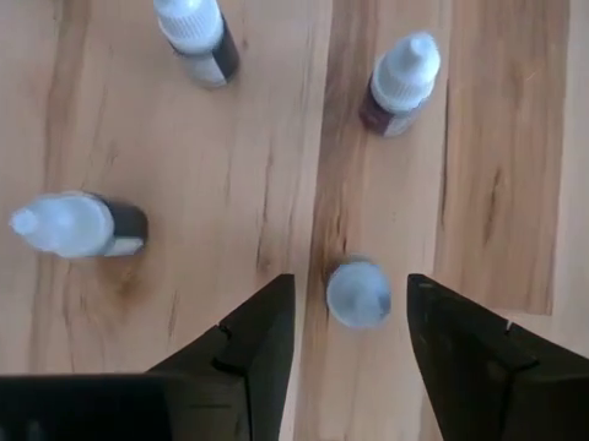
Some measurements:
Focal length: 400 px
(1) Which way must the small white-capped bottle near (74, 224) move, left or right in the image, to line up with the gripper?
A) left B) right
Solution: B
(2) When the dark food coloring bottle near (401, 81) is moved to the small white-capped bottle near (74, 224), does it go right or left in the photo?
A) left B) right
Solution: A
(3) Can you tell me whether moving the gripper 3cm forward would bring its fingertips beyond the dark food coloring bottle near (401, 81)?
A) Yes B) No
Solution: A
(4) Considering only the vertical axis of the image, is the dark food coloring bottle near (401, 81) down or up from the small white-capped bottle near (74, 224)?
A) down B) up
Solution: B
